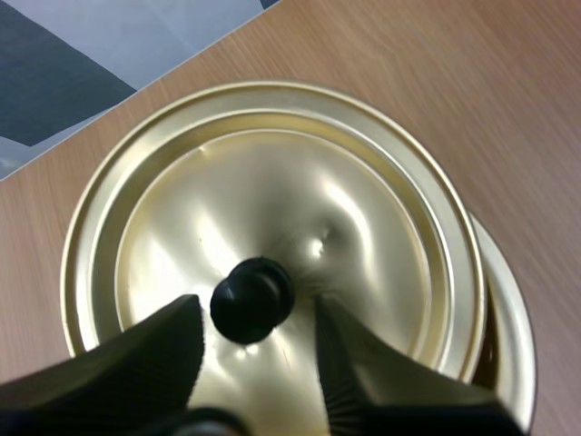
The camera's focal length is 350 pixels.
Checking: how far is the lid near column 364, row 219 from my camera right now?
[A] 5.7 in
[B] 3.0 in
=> A
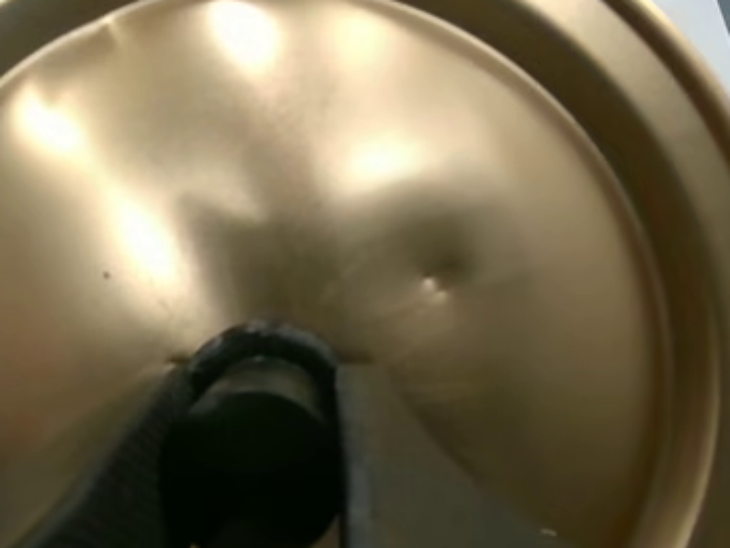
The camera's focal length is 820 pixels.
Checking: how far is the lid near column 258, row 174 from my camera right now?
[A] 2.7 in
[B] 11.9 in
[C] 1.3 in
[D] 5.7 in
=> D
